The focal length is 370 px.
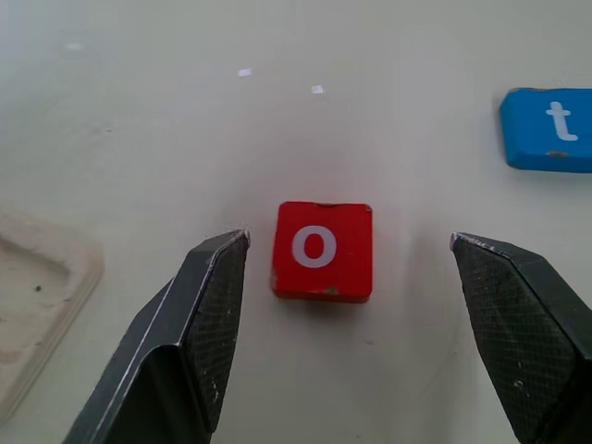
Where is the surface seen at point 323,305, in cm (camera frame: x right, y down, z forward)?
(1.0, 2.6, 11.2)

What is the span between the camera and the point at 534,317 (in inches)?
2.53

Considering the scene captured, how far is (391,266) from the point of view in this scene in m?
0.114

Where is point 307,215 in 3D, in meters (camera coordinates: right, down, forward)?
(0.005, -0.002, 0.115)

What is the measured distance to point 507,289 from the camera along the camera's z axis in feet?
0.240

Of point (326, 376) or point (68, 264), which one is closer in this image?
point (326, 376)

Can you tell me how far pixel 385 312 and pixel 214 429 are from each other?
0.198ft

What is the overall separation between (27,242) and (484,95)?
17.7 cm

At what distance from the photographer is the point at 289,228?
0.372 feet

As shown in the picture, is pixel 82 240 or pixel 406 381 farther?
pixel 82 240

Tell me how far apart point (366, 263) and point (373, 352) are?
0.026 meters

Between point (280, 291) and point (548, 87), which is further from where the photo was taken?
point (548, 87)

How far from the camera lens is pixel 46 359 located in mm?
111

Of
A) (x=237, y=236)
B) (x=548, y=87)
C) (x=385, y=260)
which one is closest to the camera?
(x=237, y=236)

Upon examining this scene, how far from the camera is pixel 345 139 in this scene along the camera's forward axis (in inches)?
5.38

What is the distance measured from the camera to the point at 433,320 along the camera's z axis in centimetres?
10.6

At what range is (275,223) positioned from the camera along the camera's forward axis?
12.6 centimetres

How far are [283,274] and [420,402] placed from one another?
0.168ft

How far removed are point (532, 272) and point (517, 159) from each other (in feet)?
0.227

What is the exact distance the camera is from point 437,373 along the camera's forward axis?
0.329 ft

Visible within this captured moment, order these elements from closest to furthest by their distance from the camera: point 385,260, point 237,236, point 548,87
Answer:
point 237,236, point 385,260, point 548,87

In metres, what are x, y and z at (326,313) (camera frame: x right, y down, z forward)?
(0.011, 0.028, 0.111)
